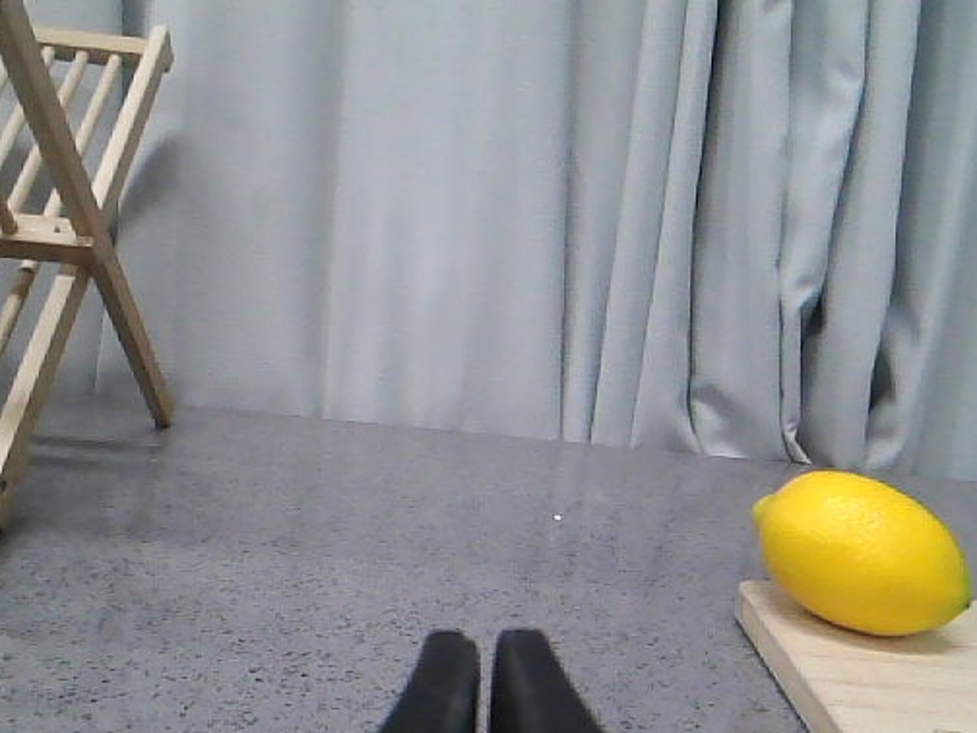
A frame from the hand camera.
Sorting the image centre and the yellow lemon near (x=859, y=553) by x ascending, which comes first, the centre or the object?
The centre.
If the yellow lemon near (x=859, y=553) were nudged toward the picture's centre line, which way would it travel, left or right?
Left.
